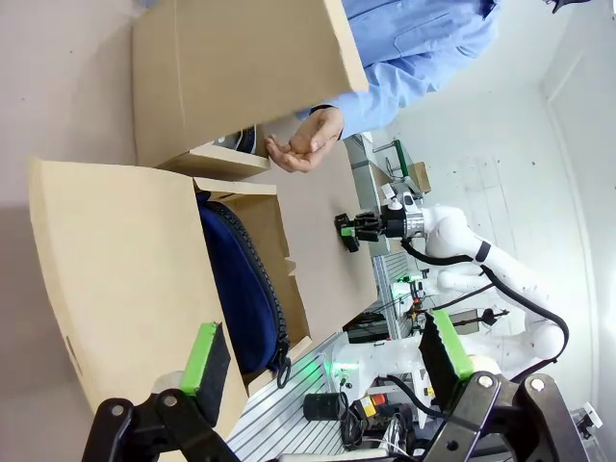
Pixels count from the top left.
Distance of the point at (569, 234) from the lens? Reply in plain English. The camera sees the point at (569, 234) at a depth of 2.83 m.
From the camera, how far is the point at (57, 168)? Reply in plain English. The z-distance from the camera to the point at (57, 168) is 0.18 m.
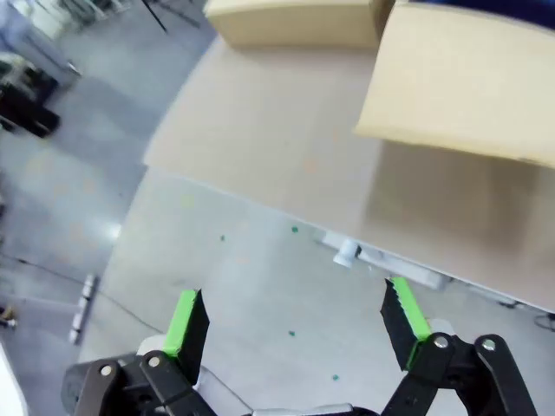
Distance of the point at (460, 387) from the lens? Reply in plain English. The camera sees the point at (460, 387) at a depth of 0.09 m.
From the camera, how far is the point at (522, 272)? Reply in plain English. The z-distance from the camera to the point at (522, 272) is 0.22 m.
